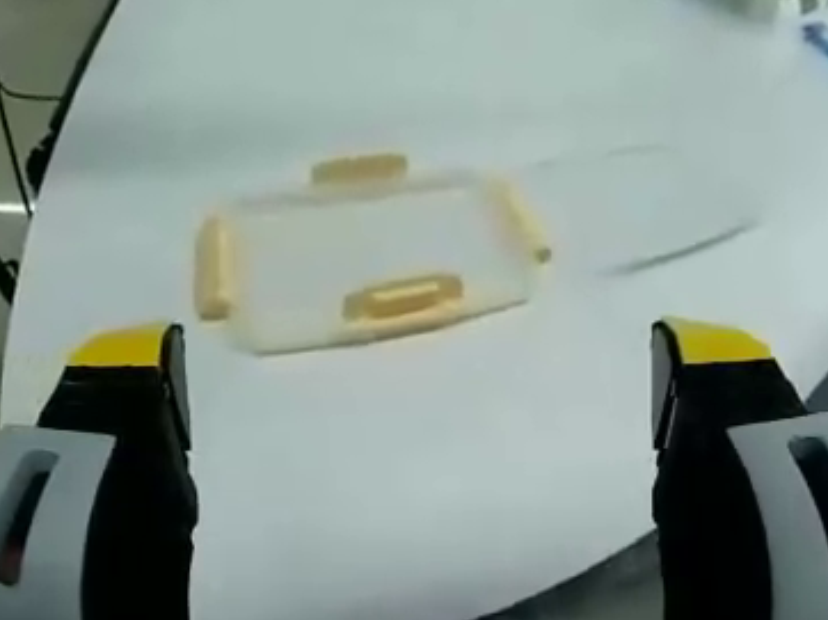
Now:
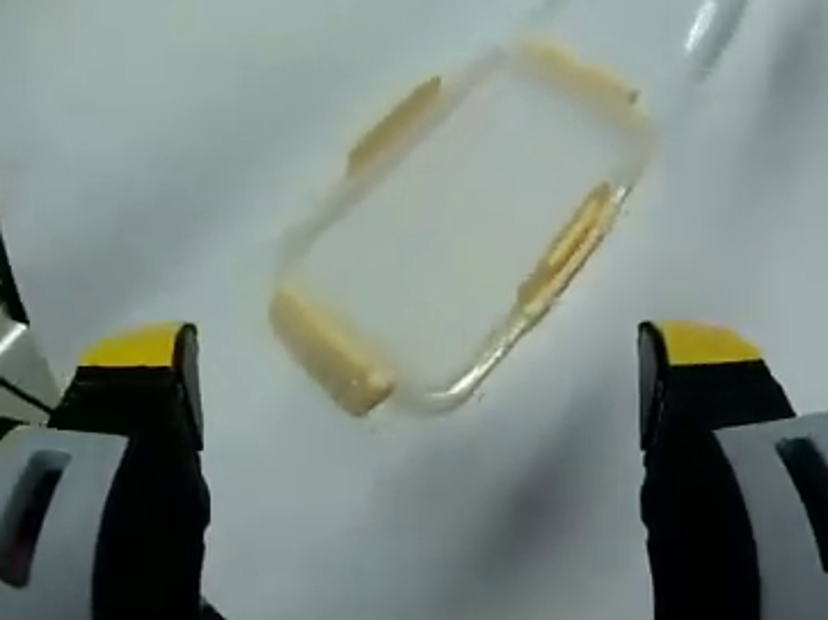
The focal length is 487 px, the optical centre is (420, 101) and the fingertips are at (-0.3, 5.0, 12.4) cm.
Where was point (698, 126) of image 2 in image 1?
[588, 303]
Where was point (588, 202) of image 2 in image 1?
[433, 280]
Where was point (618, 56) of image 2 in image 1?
[557, 222]
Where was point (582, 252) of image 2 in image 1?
[416, 320]
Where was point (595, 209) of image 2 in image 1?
[438, 292]
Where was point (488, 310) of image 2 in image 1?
[329, 315]
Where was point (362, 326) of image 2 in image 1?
[243, 272]
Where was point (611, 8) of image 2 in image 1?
[588, 191]
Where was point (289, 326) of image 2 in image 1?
[205, 238]
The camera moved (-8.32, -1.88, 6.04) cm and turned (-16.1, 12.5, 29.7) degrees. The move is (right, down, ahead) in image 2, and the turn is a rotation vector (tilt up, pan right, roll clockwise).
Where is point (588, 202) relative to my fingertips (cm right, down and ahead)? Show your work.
Same point in image 1: (433, 280)
Lens distortion: small
Corrected for the turn = (433, 280) rotated by (16.1, -12.5, -29.7) degrees = (381, 140)
Parallax in x = 381 - 588 = -207 px
Pixels from centre = 381 - 420 = -39 px
Depth = (focal length * move right - pixels from centre * move ahead) / parallax = (487 * (-8.32) - (-39) * 6.04) / (-207) = (-4051.84 - (-235.56)) / (-207) = -3816.28 / (-207) = 18.4 cm
Right of the camera ≈ 6.8 cm
Down from the camera ≈ 4.1 cm
Offset = (right, down, depth) - fingertips = (6.8, 4.1, 18.4) - (-0.3, 5.0, 12.4) = (7.1, -0.9, 6.0) cm
Would the fingertips close on that exact spot? no
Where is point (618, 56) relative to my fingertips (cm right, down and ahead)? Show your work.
Same point in image 1: (557, 222)
Lens distortion: small
Corrected for the turn = (557, 222) rotated by (16.1, -12.5, -29.7) degrees = (455, 34)
Parallax in x = 455 - 618 = -163 px
Pixels from centre = 455 - 420 = 35 px
Depth = (focal length * move right - pixels from centre * move ahead) / parallax = (487 * (-8.32) - 35 * 6.04) / (-163) = (-4051.84 - 211.4) / (-163) = -4263.24 / (-163) = 26.2 cm
Right of the camera ≈ 11.4 cm
Down from the camera ≈ -2.6 cm
Offset = (right, down, depth) - fingertips = (11.4, -2.6, 26.2) - (-0.3, 5.0, 12.4) = (11.7, -7.6, 13.8) cm
Would the fingertips close on that exact spot? no
